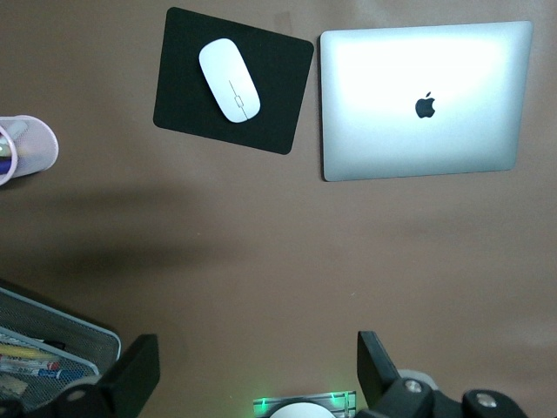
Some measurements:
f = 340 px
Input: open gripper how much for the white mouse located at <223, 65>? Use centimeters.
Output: It's about 5.7 cm across.
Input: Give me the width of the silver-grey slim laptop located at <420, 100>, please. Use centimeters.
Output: Maybe 20.9 cm.
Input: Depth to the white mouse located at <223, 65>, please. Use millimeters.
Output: Roughly 452 mm from the viewpoint.
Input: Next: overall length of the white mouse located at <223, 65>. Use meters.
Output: I'd say 0.111 m.
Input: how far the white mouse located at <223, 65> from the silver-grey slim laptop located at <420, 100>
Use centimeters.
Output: ~28.7 cm
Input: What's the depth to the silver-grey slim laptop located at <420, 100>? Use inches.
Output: That's 19.3 in.
